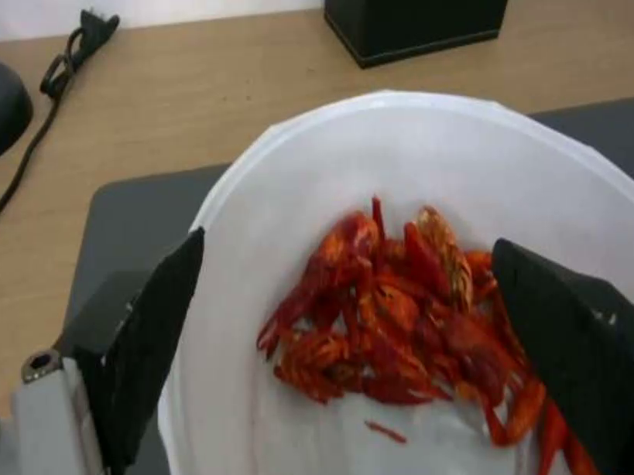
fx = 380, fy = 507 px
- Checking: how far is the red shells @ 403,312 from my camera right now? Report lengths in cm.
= 21.1
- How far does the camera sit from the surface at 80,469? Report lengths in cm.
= 6.2
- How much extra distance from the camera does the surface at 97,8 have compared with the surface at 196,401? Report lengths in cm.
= 35.4
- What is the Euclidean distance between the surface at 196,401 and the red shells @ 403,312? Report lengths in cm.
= 11.8
